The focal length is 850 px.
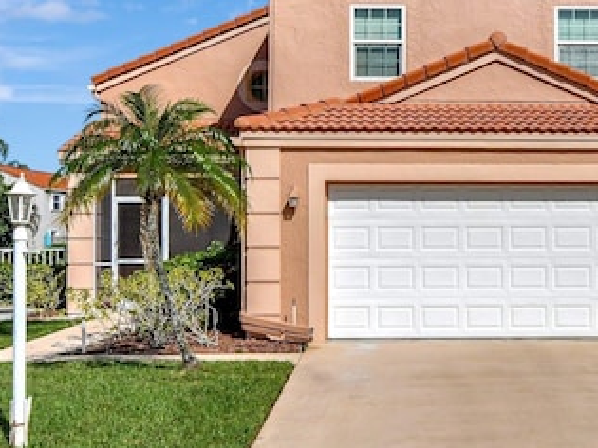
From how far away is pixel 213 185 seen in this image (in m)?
11.8

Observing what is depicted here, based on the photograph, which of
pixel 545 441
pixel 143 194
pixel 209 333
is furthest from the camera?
pixel 209 333

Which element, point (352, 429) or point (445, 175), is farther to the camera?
point (445, 175)

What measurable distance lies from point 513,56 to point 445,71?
1.24 meters

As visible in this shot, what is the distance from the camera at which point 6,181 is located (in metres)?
38.6

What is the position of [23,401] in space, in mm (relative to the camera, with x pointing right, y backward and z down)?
(-2334, -7798, 1516)

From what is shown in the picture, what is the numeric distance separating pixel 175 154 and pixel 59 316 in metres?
8.71

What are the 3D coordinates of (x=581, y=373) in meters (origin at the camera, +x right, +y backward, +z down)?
(3.53, -10.42, 1.88)

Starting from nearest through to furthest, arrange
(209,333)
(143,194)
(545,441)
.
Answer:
(545,441)
(143,194)
(209,333)

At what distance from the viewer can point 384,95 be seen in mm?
14857

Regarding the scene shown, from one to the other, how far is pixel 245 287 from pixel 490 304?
12.5ft

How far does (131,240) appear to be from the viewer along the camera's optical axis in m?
18.5

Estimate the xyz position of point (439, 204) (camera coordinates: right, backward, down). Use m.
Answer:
(2.20, -13.27, -0.31)

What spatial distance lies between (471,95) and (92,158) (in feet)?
21.8

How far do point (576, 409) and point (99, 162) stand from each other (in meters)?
6.71

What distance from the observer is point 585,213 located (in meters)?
13.0

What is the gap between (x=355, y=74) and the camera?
1642cm

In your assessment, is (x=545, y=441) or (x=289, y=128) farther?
(x=289, y=128)

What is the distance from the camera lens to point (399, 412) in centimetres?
877

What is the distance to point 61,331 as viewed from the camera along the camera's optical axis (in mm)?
16166

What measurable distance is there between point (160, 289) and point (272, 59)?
19.9ft

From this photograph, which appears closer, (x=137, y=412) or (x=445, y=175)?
(x=137, y=412)

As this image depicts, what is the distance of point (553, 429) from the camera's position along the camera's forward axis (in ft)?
25.7
